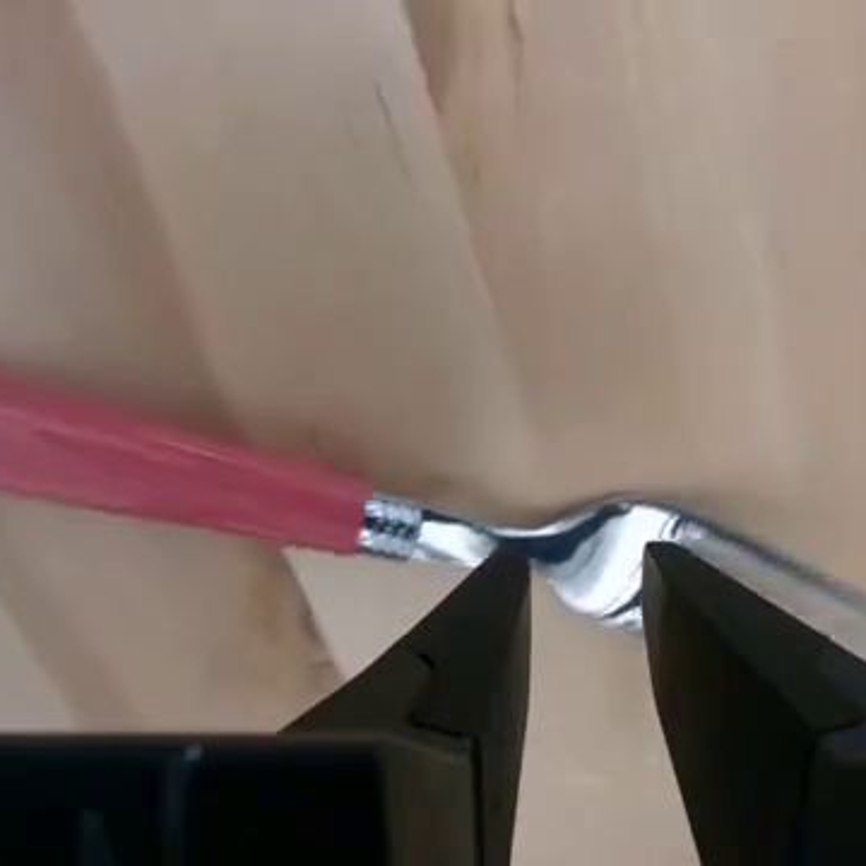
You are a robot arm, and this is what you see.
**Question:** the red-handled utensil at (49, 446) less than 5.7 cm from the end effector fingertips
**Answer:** No

